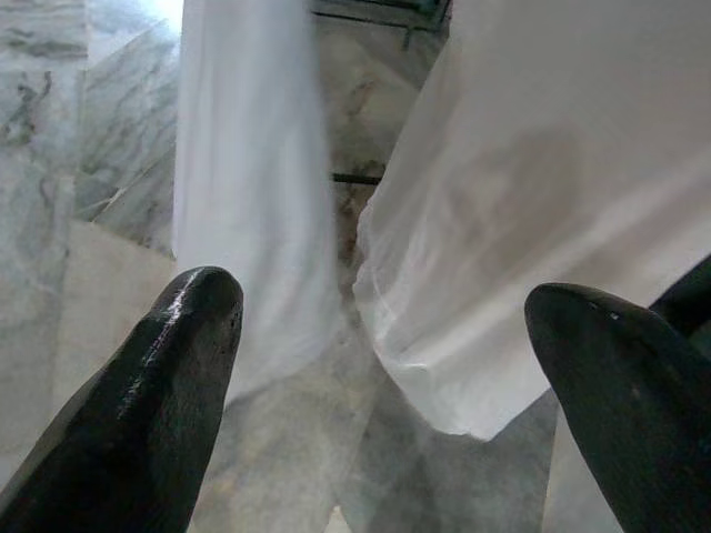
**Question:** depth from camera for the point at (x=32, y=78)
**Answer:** Approximately 1.001 m.

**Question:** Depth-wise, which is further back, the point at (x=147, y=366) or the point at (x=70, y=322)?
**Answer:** The point at (x=70, y=322).

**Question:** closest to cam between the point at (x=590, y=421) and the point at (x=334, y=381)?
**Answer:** The point at (x=590, y=421).

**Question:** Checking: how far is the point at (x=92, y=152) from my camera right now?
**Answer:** Approximately 0.920 m.

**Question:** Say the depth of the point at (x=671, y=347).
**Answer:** Approximately 0.068 m.

